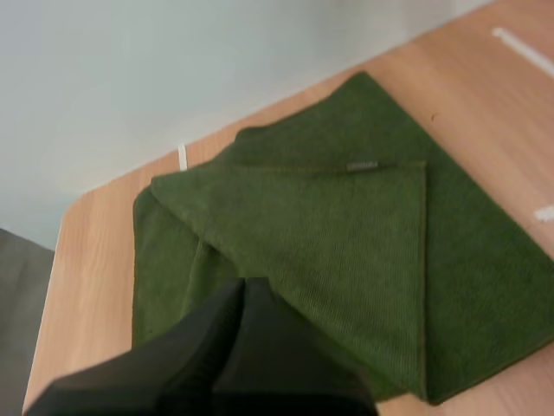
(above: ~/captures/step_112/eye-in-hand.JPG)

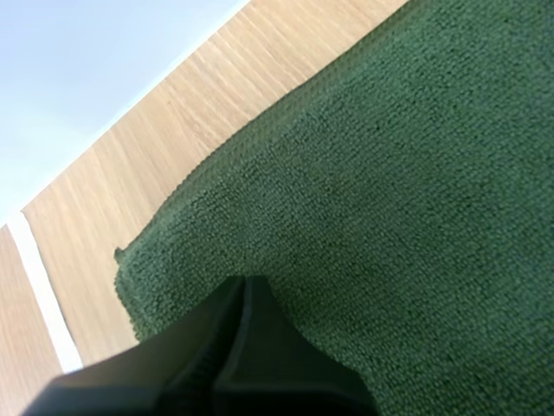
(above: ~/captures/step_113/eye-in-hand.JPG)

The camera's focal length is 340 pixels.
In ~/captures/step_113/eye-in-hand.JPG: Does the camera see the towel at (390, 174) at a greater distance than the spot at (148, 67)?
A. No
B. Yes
A

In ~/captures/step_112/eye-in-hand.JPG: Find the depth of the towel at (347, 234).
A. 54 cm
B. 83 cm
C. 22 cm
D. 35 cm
D

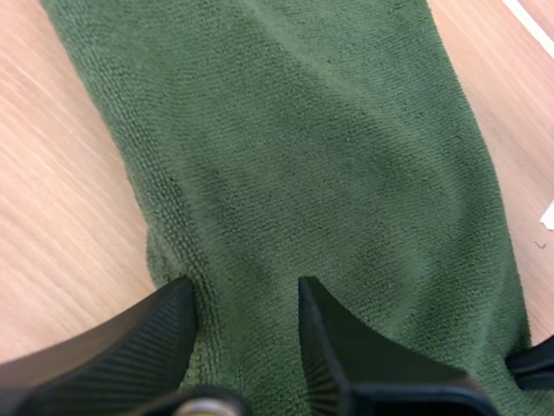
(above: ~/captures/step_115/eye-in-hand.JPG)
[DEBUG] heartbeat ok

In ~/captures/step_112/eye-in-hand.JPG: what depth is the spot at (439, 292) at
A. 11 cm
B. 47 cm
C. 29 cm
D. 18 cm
C

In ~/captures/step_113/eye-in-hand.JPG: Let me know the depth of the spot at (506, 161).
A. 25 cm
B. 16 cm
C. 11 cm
C

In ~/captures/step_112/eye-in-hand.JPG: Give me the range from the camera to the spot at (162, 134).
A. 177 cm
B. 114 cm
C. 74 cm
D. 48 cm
D

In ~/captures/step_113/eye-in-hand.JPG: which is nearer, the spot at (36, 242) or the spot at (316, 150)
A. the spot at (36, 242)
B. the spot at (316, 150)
B

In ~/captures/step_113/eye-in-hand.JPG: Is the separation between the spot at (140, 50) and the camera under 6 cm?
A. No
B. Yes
A

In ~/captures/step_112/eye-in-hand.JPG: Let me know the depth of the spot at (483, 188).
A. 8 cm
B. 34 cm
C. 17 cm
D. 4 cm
B

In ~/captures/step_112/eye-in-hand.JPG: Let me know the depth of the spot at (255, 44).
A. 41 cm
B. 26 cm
A

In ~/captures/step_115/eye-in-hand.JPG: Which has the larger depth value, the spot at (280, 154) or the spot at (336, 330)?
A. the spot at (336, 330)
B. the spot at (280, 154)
B

